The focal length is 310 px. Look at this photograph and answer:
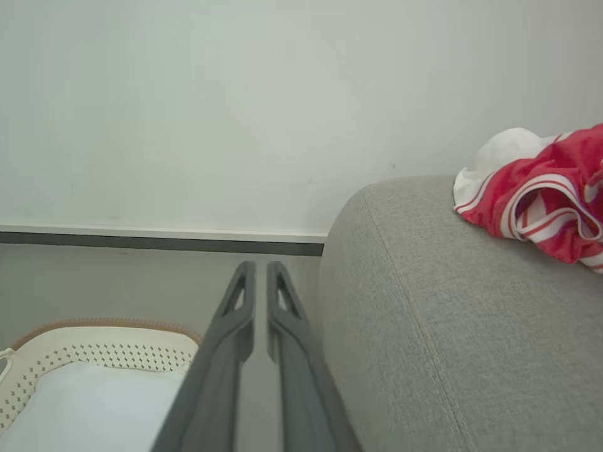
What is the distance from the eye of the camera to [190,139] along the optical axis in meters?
0.663

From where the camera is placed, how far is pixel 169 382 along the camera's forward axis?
0.458 meters

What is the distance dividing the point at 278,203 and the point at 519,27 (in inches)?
21.56

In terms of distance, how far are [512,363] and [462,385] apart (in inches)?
1.44

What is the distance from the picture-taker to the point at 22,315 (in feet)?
1.946

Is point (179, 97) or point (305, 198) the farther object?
point (305, 198)

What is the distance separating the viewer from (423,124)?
665 mm

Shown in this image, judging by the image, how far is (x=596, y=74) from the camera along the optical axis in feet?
2.019

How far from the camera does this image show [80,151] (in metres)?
0.665

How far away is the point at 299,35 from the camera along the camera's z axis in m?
0.572

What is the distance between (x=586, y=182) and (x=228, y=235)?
0.678 meters

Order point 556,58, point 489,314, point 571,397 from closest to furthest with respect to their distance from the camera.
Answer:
point 571,397
point 489,314
point 556,58

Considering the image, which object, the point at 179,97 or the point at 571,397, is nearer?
the point at 571,397

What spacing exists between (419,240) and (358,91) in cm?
40.2

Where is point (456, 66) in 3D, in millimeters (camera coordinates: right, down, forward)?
(281, -290, 608)

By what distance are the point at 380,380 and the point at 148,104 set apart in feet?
2.139

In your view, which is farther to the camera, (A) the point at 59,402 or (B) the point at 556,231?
(A) the point at 59,402

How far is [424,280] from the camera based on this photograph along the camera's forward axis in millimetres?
290

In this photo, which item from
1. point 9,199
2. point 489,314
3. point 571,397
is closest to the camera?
point 571,397

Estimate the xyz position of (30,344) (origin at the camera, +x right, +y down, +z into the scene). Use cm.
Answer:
(-40.2, 17.5, 39.4)

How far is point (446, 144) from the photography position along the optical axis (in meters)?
0.689

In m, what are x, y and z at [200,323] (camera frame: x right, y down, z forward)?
(-0.216, 0.207, 0.623)

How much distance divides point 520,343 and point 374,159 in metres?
0.532
